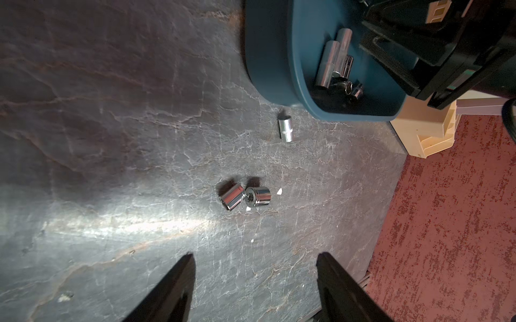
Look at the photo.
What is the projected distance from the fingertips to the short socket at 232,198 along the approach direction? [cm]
6.9

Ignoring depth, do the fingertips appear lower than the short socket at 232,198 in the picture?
yes

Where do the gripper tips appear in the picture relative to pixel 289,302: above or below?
above

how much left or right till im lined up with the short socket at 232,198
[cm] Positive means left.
2.1

